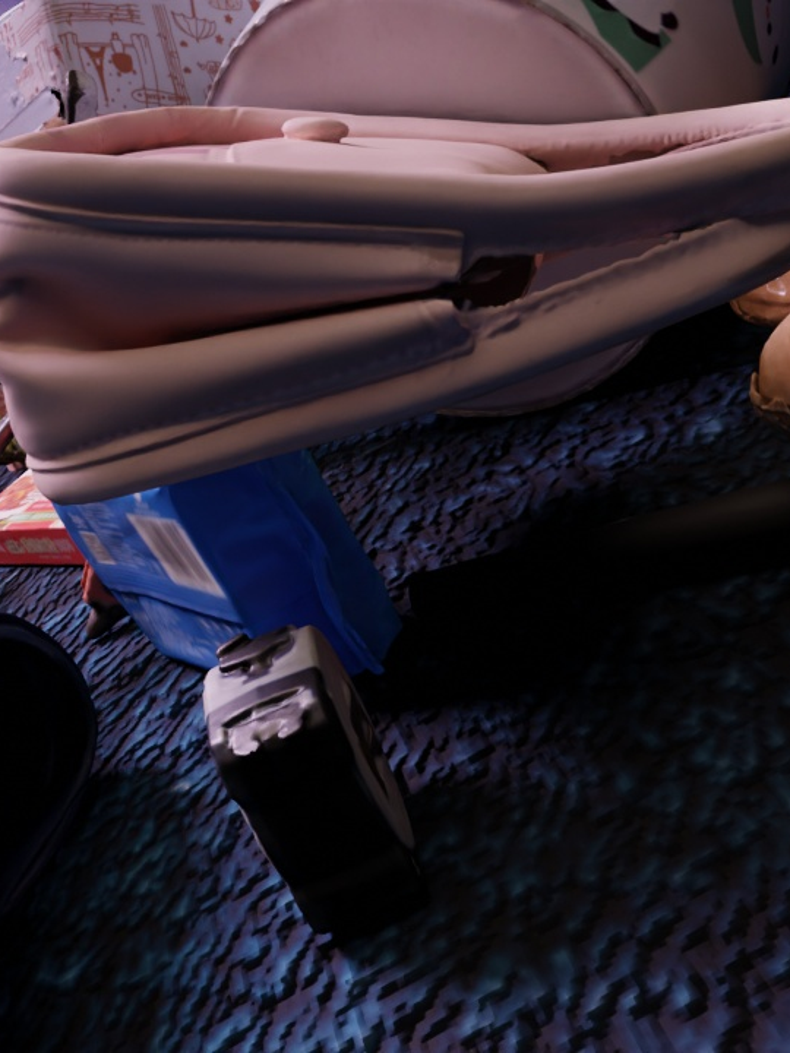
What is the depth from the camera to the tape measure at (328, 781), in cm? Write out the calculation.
Edge pixels: (244, 637), (375, 930)
Physical size across the view ≈ 8.1 cm
Size in pixels = sqrt((375 - 244)^2 + (930 - 637)^2) = 321 px
Focal length ≈ 1340 px
Distance = focal length * physical size / size in pixels = 1340 * 8.1 / 321 = 33.8 cm
